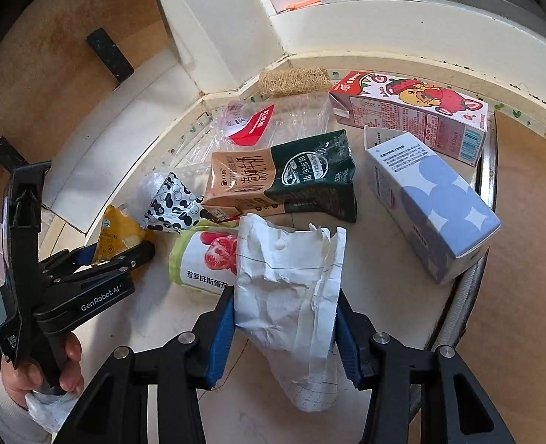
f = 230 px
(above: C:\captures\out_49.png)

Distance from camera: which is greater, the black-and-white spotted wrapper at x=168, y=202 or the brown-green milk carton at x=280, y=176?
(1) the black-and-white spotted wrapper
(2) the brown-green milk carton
(1)
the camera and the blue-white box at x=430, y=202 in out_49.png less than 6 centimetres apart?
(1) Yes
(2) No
(2)
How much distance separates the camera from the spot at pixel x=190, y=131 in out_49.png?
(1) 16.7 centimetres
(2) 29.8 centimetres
(2)
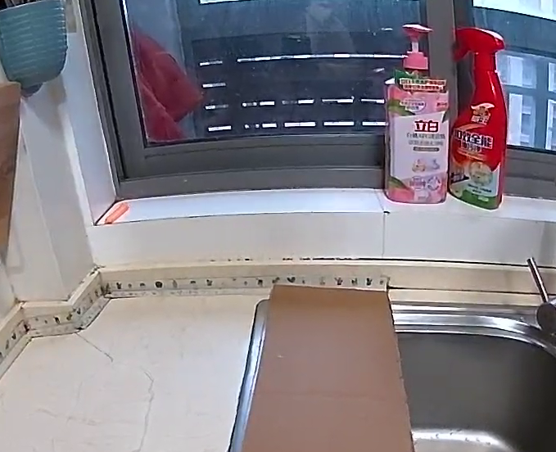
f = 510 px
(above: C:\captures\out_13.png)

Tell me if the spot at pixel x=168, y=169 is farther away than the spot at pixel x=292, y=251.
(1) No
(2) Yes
(2)
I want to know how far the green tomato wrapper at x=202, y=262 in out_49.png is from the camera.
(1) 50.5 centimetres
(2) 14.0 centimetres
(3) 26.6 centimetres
(2)
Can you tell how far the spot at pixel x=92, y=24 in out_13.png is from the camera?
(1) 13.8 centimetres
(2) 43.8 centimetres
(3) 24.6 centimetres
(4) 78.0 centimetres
(4)
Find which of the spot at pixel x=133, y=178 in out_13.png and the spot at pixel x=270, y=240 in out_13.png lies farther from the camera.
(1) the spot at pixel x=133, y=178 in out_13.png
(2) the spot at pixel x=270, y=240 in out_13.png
(1)
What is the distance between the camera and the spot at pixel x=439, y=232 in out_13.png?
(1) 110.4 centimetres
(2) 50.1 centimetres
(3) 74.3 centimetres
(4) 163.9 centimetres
(3)
